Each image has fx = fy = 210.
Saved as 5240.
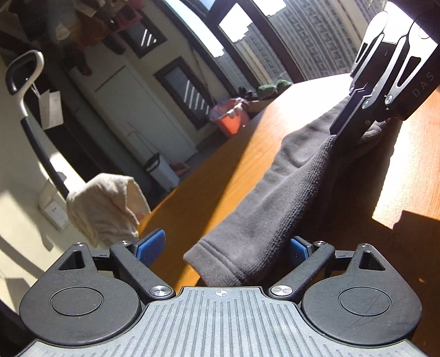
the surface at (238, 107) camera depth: 2.10 m
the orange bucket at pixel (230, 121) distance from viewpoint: 2.12 m
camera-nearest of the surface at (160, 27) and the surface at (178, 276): the surface at (178, 276)
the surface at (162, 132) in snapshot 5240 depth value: 2.50 m
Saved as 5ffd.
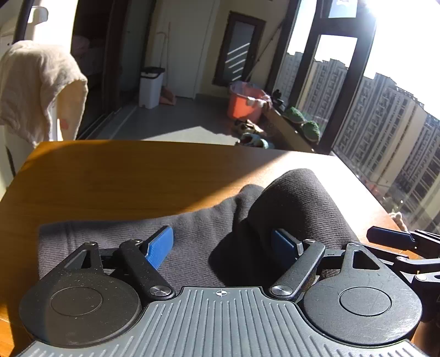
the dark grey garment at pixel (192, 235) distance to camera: 0.17 m
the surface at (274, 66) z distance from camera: 2.21 m
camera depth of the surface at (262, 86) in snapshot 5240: 1.94 m
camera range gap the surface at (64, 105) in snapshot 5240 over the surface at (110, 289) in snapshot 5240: 1.27 m
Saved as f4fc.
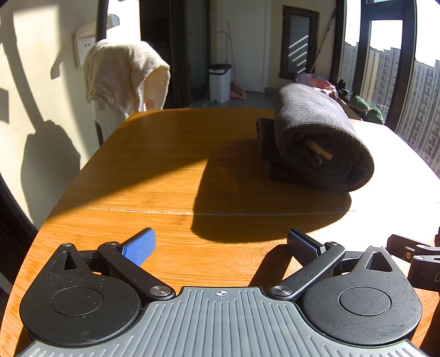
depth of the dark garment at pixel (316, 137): 0.19 m
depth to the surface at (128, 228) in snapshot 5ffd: 0.15 m
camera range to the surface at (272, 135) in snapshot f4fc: 0.22 m
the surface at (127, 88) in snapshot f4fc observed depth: 0.38 m
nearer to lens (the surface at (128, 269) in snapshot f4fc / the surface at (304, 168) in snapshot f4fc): the surface at (128, 269) in snapshot f4fc
